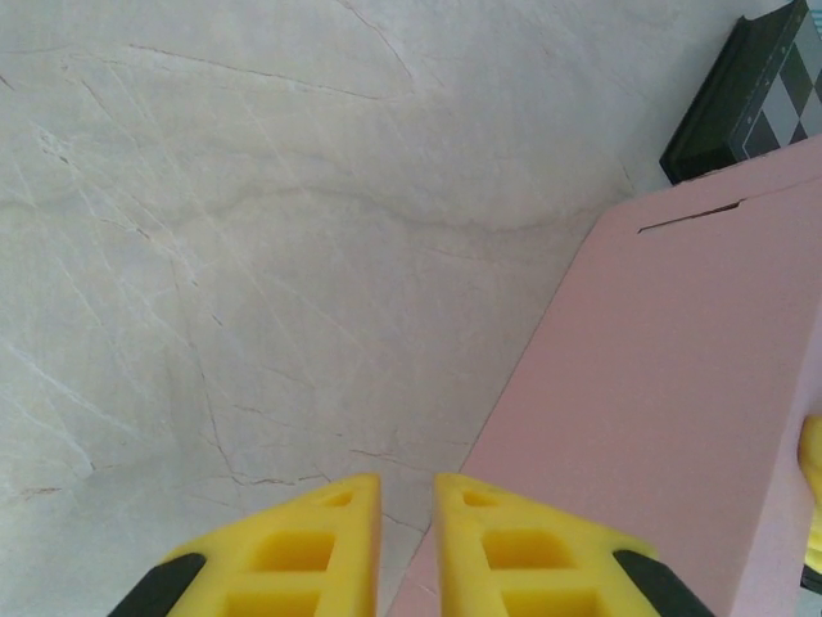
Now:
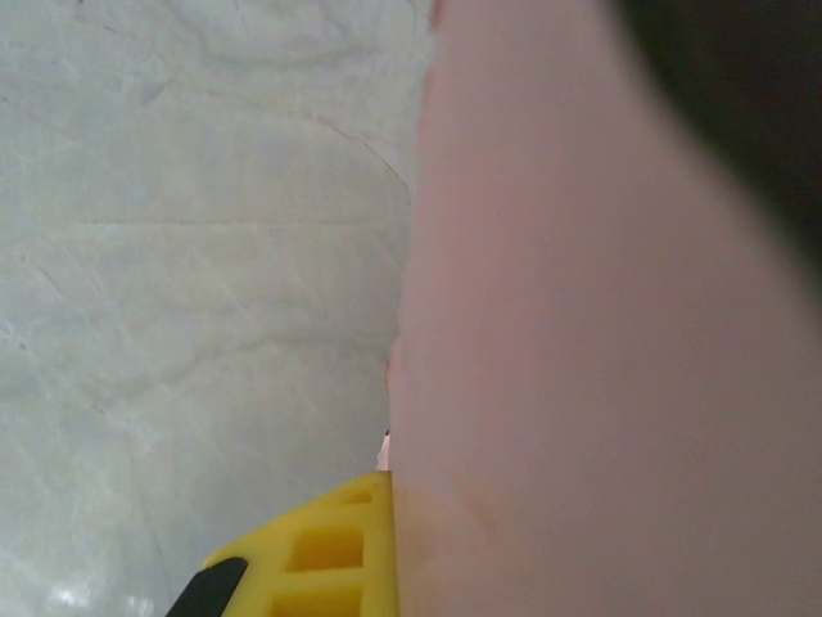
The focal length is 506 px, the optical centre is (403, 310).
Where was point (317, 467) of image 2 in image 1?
[343, 306]
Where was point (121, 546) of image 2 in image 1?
[166, 372]
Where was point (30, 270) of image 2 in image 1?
[72, 82]
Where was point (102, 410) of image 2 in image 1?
[147, 235]
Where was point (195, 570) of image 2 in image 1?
[237, 396]
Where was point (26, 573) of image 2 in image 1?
[68, 396]
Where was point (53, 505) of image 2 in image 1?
[96, 327]
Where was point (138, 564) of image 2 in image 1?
[182, 390]
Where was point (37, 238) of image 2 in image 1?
[81, 50]
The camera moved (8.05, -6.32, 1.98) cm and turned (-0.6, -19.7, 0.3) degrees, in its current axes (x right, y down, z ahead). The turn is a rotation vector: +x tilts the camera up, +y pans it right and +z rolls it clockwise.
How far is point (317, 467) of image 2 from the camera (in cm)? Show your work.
Match in image 1: (343, 306)
Lens distortion: small
Without the rotation = (343, 306) rotated by (0.6, 19.7, -0.3) degrees = (519, 300)
Shift in x = 519 − 317 = 202 px
Pixels from centre = 519 − 403 = 116 px
Depth = (focal length × move right − pixels from centre × move ahead) / shift = (506 × 8.05 − 116 × 1.98) / 202 = (4073.3 − 229.68) / 202 = 3843.62 / 202 = 19.0 cm
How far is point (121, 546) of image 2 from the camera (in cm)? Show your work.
Match in image 1: (166, 372)
Lens distortion: small
Without the rotation = (166, 372) rotated by (0.6, 19.7, -0.3) degrees = (356, 362)
Shift in x = 356 − 121 = 235 px
Pixels from centre = 356 − 403 = -47 px
Depth = (focal length × move right − pixels from centre × move ahead) / shift = (506 × 8.05 − (-47) × 1.98) / 235 = (4073.3 − (-93.06)) / 235 = 4166.36 / 235 = 17.7 cm
